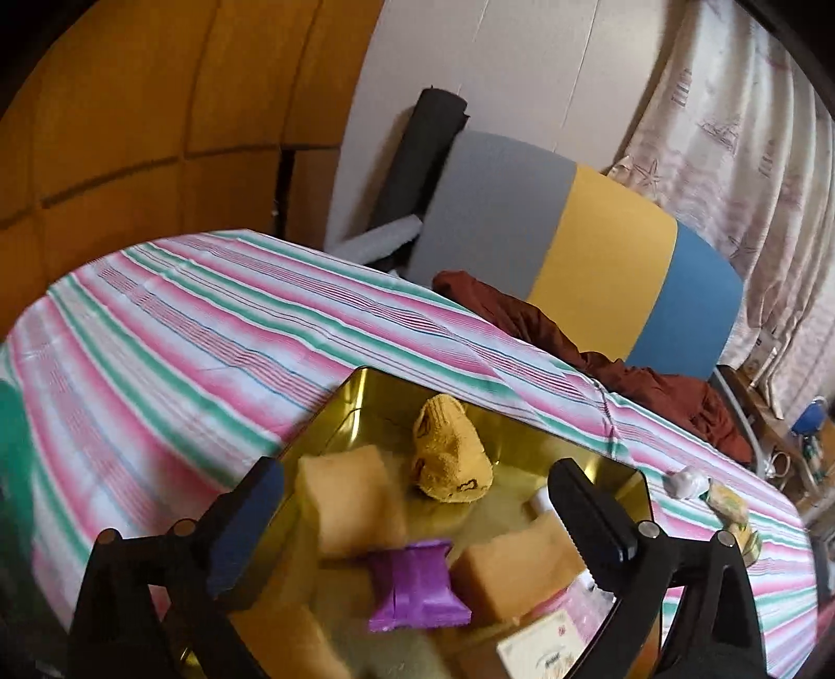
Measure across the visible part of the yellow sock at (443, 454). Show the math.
Actual span ≈ 7.5 cm
Edge pixels: (422, 407), (466, 503)
Apparent span = √((466 − 422)² + (503 − 407)²) = 106 px
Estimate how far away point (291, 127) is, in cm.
76.3
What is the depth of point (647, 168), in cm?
73.1
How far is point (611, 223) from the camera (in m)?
0.74
